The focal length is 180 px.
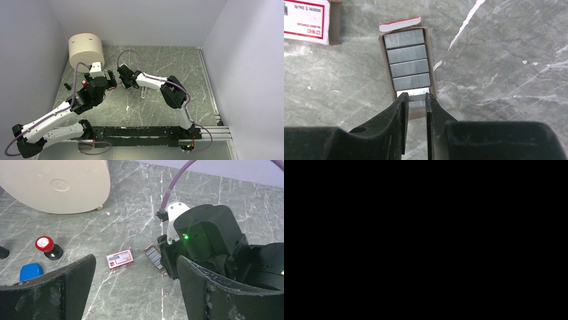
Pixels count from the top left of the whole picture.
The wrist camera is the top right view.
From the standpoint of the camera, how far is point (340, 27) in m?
0.158

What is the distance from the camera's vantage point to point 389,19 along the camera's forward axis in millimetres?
157

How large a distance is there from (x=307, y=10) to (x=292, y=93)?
0.286 feet

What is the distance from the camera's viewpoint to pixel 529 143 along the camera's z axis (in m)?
0.033

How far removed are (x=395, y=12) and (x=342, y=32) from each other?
52 mm

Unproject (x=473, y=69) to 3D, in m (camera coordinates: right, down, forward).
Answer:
(0.046, -0.010, 0.172)

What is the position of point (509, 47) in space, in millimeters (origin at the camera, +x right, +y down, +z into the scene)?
(78, -31, 167)

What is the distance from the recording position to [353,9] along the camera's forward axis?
154mm

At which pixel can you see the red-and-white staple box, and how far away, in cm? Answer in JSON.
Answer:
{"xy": [288, 14], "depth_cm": 13.8}

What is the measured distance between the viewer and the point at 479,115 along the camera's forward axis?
0.187 metres

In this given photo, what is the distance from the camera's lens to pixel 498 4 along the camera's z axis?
0.155 metres

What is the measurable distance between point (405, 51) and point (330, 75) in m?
0.078

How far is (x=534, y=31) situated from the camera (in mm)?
163

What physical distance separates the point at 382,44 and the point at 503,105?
0.134 meters

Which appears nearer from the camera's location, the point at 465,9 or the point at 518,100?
the point at 465,9

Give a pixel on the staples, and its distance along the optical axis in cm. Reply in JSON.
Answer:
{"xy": [408, 61], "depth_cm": 16.1}

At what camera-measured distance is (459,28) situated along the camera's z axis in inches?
6.32

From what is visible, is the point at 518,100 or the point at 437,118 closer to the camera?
the point at 437,118

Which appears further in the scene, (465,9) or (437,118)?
(465,9)
